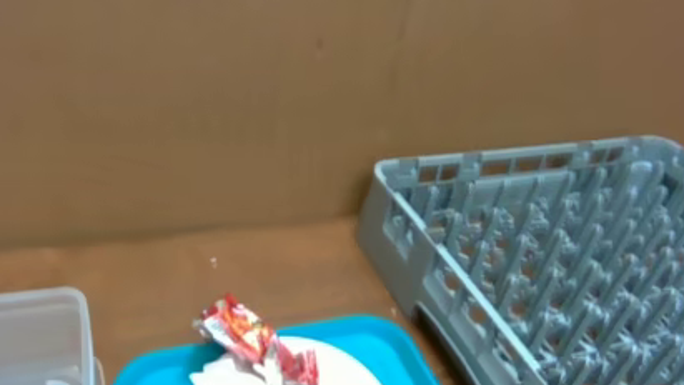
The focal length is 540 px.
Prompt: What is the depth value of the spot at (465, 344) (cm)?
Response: approximately 53.3 centimetres

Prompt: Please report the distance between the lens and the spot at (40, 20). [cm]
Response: approximately 49.8 centimetres

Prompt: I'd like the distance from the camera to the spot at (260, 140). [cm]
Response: approximately 65.5 centimetres

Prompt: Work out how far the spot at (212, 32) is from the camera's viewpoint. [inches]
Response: approximately 22.2 inches

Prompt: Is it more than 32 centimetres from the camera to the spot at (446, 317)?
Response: yep

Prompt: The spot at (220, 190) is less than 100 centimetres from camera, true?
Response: yep

